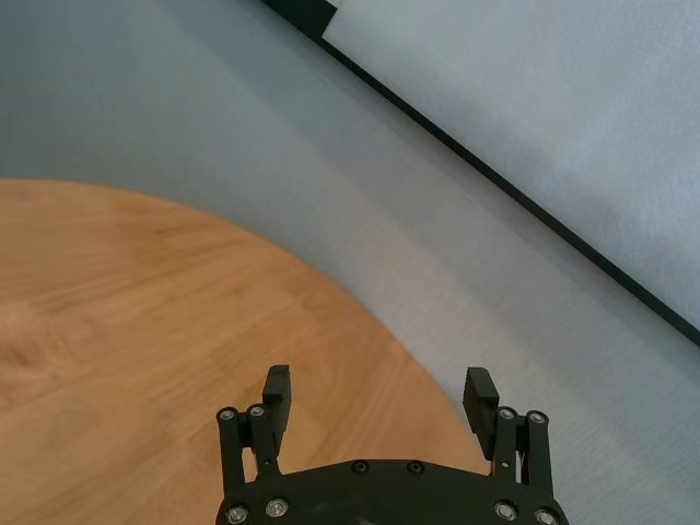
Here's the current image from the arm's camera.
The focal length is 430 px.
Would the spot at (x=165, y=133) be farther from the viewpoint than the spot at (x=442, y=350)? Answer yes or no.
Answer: Yes.
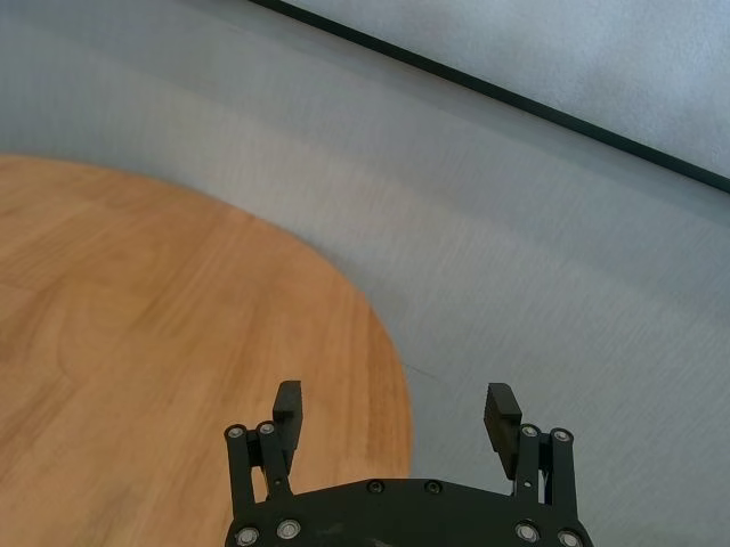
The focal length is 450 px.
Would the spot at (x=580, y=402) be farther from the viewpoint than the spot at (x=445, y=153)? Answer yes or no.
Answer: Yes.
